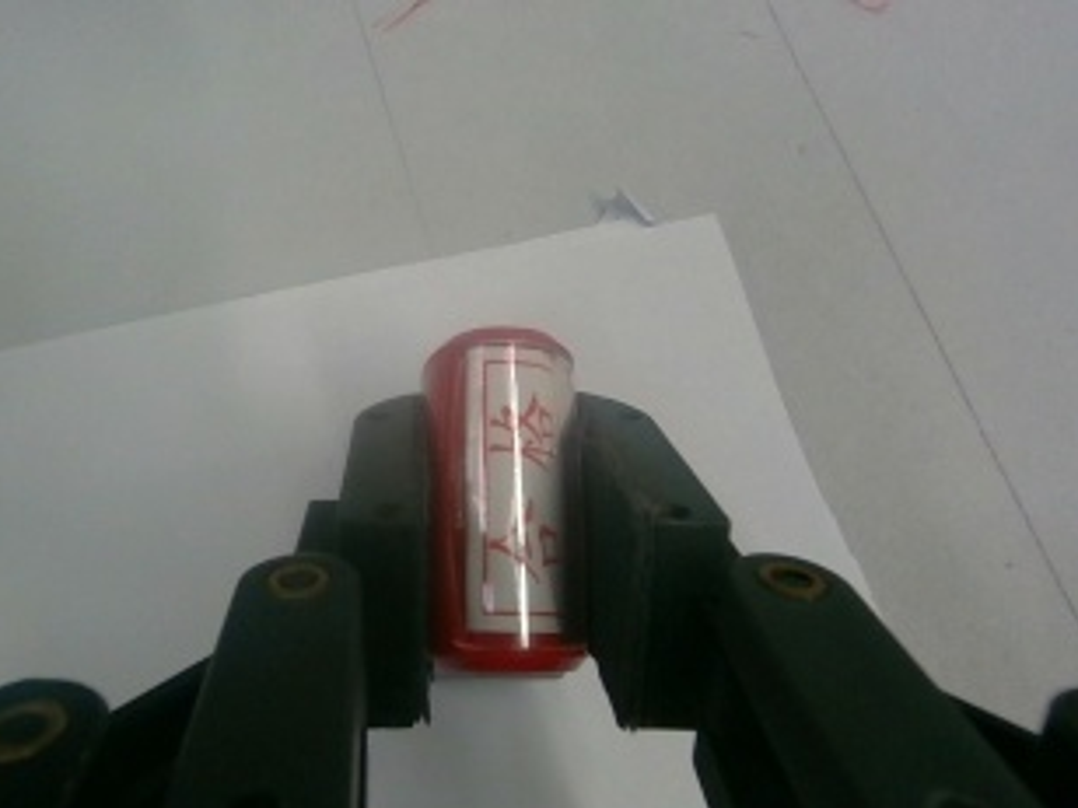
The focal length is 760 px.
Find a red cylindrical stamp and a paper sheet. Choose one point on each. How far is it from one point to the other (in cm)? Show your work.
Red cylindrical stamp: at (498, 390), depth: about 9.2 cm
Paper sheet: at (148, 435), depth: about 13.3 cm
Offset in the image plane: about 5.8 cm
Depth offset = 13.3 - 9.2 = 4.1 cm
Straight-line distance = sqrt(offset in the image plane^2 + depth offset^2) = sqrt(5.8^2 + 4.1^2) = 7.1 cm
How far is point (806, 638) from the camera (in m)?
0.062
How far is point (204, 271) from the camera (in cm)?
14.6
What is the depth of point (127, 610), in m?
0.125
